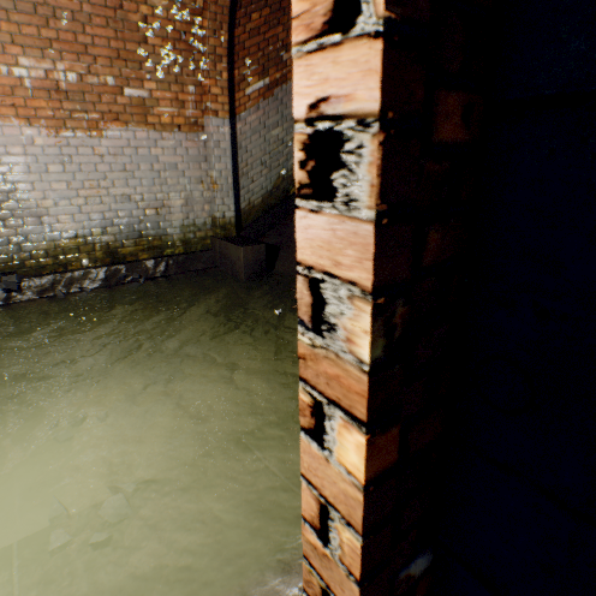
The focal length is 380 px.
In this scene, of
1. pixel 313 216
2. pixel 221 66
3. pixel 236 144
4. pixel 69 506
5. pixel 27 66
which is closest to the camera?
pixel 313 216

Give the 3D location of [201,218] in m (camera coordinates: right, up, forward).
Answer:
(-1.34, 1.13, 5.39)

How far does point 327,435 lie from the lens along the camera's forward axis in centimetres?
70

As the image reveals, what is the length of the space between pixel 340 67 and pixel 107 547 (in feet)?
7.76

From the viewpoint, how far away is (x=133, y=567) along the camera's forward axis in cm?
187

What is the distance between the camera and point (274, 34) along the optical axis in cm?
515

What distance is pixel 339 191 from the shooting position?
0.53 metres

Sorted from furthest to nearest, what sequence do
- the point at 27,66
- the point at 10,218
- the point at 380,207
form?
the point at 10,218
the point at 27,66
the point at 380,207

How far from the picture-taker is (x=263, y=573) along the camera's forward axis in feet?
5.29

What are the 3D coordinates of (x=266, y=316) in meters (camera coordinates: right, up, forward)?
(-0.38, -0.21, 4.72)

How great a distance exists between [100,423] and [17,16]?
3.86m

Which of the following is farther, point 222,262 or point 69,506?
point 222,262

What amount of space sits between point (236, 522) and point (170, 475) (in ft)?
2.01

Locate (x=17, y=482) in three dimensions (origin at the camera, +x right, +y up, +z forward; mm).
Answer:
(-1776, -1164, 2614)

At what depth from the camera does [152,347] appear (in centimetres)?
403

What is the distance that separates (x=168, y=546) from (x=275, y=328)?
279 centimetres

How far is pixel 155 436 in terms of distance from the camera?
9.73 ft

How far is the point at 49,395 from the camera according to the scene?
3.51 meters

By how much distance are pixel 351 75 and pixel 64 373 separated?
3.86 metres

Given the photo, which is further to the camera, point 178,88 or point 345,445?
point 178,88

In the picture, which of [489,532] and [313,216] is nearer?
[313,216]

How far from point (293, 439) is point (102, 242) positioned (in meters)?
3.55

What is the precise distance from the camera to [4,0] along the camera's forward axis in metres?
3.56
